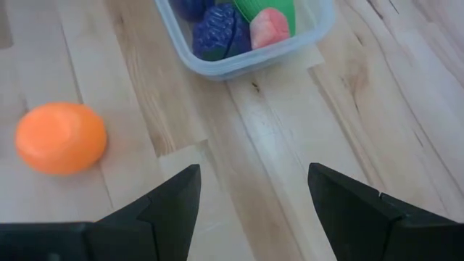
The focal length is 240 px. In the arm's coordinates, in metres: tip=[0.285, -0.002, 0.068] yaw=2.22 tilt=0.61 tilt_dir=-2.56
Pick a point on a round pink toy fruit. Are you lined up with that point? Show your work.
Round pink toy fruit: pixel (270, 31)
Where the gripper would land if lowered vertically: (241, 181)
Error right in the image: about 0.016 m
Error up in the image: about 0.101 m
Image right, in the arm's axes = (cos(yaw), sin(yaw)) = (cos(2.22), sin(2.22)) = (-0.605, 0.797)
Image up, in the arm's axes = (-sin(yaw), cos(yaw)) = (-0.797, -0.605)
Move = error right * image right + error up * image up = 0.016 * (-0.605, 0.797) + 0.101 * (-0.797, -0.605) = (-0.090, -0.048) m
New position = tip + move = (0.285, -0.002) + (-0.090, -0.048) = (0.195, -0.050) m
Length of the move = sqrt((-0.090)^2 + (-0.048)^2) = 0.102 m
Lined up (within 0.02 m)? 0.102 >= 0.02, so no
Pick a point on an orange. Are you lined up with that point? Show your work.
Orange: pixel (60, 130)
Where the gripper would land if lowered vertically: (241, 181)
Error right in the image: about -0.120 m
Error up in the image: about 0.028 m
Image right, in the arm's axes = (cos(yaw), sin(yaw)) = (cos(2.22), sin(2.22)) = (-0.605, 0.797)
Image up, in the arm's axes = (-sin(yaw), cos(yaw)) = (-0.797, -0.605)
Move = error right * image right + error up * image up = -0.120 * (-0.605, 0.797) + 0.028 * (-0.797, -0.605) = (0.050, -0.113) m
New position = tip + move = (0.285, -0.002) + (0.050, -0.113) = (0.335, -0.115) m
Length of the move = sqrt(0.050^2 + (-0.113)^2) = 0.124 m
Lined up (within 0.02 m)? 0.124 >= 0.02, so no
